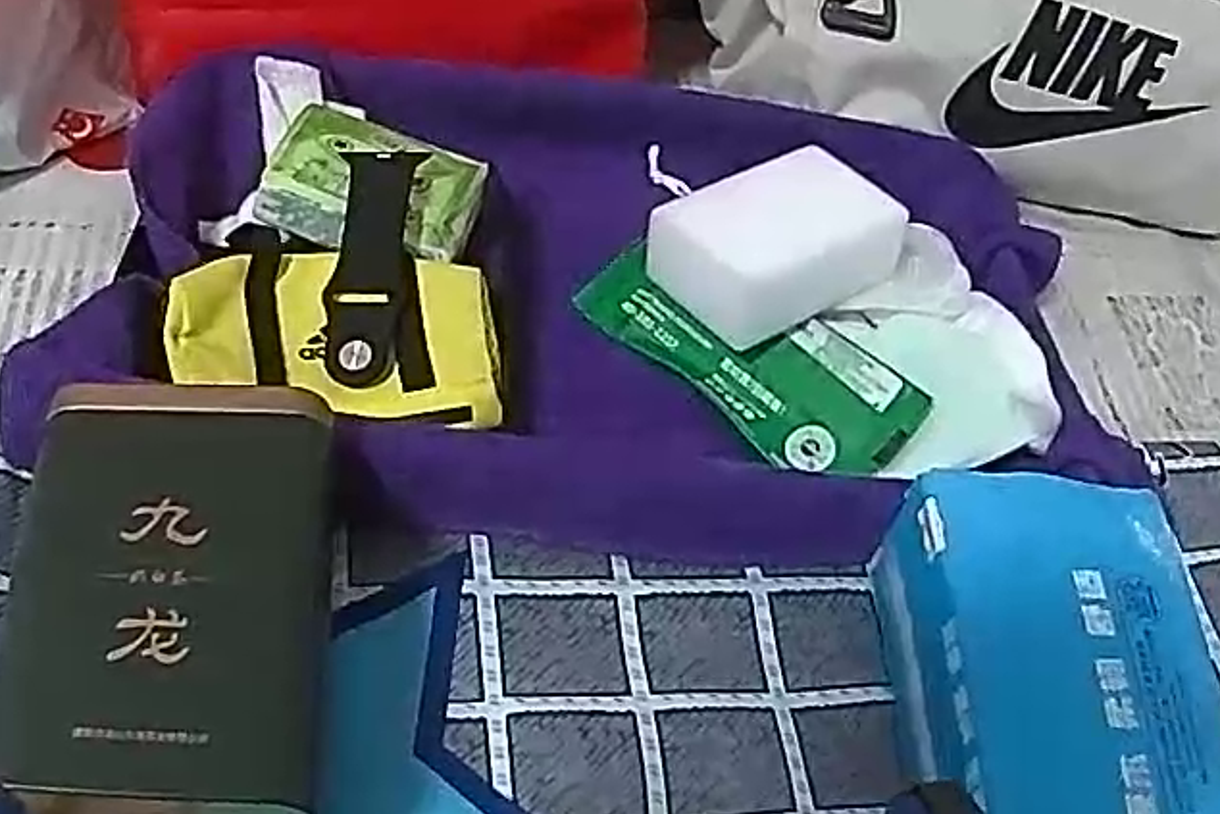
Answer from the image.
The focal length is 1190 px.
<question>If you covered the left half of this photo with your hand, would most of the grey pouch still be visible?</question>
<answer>yes</answer>
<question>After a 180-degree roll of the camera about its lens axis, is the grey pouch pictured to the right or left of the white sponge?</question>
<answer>left</answer>
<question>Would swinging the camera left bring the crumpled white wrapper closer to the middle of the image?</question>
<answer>no</answer>
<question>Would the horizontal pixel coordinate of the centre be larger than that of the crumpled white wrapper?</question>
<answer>no</answer>
